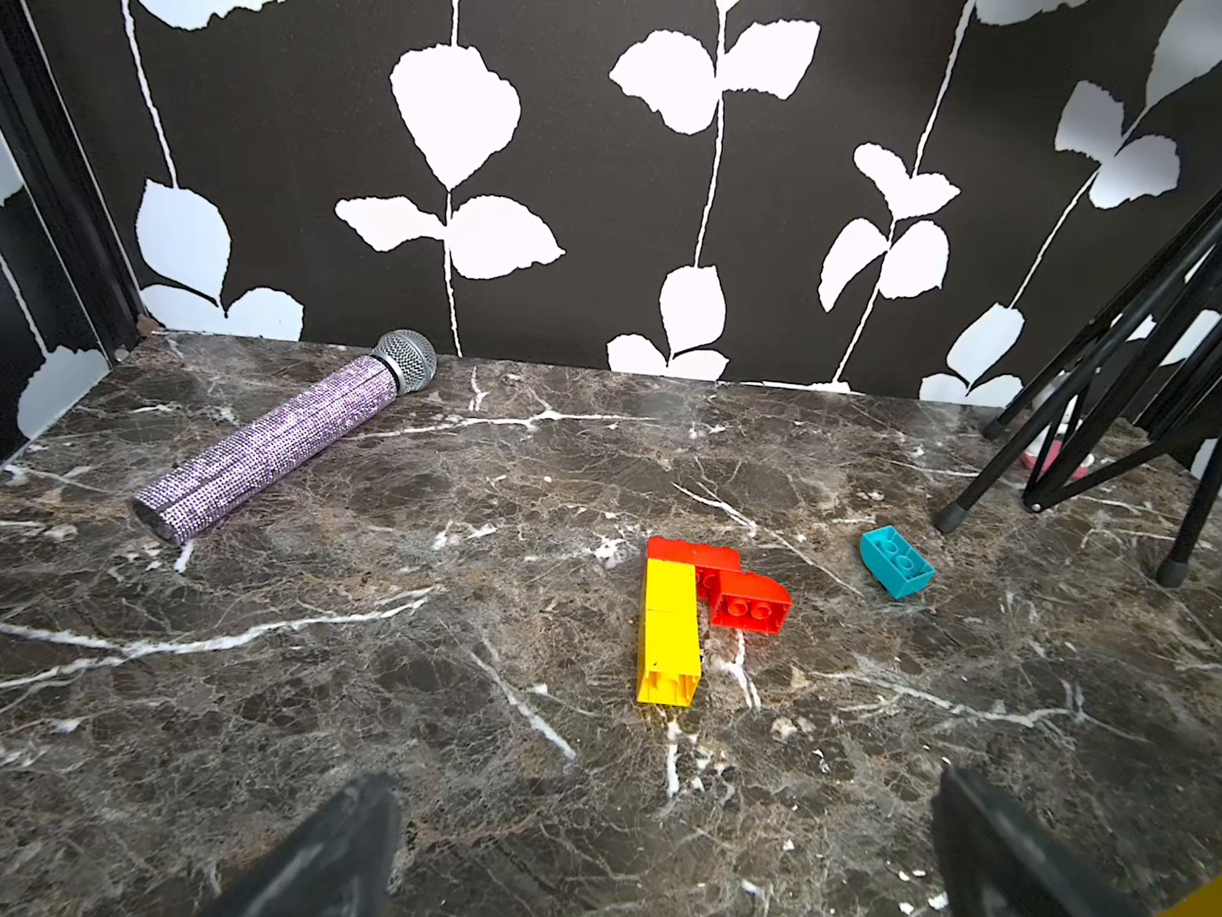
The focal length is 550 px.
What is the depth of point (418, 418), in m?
0.472
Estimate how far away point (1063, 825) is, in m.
0.313
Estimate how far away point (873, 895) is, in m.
0.269
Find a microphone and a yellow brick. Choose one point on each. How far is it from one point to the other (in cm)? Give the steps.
Microphone: pixel (205, 488), depth ~ 33.7 cm
Yellow brick: pixel (672, 653), depth ~ 31.2 cm
Gap in the image plane ~ 29.6 cm
Depth gap = 33.7 - 31.2 = 2.5 cm
Distance = sqrt(gap in the image plane**2 + depth gap**2) = sqrt(29.6**2 + 2.5**2) = 29.7 cm
